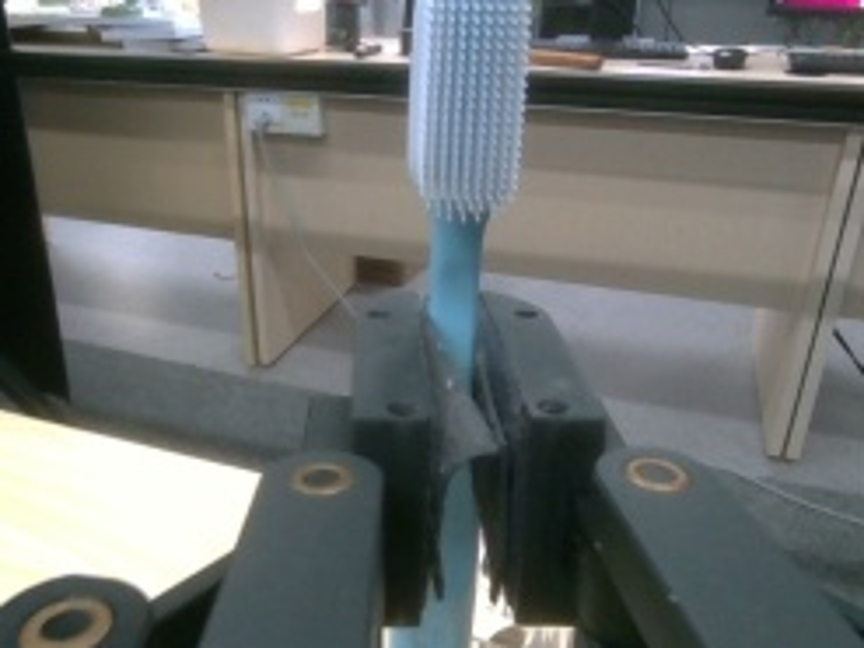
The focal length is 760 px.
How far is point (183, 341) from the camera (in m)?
1.927
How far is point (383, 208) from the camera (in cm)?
152.3
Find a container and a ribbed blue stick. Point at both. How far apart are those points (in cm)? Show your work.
Container: at (260, 12), depth ≈ 141.4 cm
Ribbed blue stick: at (456, 253), depth ≈ 9.1 cm
Gap across the image ≈ 58.3 cm
Depth gap = 141.4 - 9.1 = 132.3 cm
Distance = sqrt(gap across the image^2 + depth gap^2) = sqrt(58.3^2 + 132.3^2) = 144.6 cm
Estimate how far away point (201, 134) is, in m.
1.577
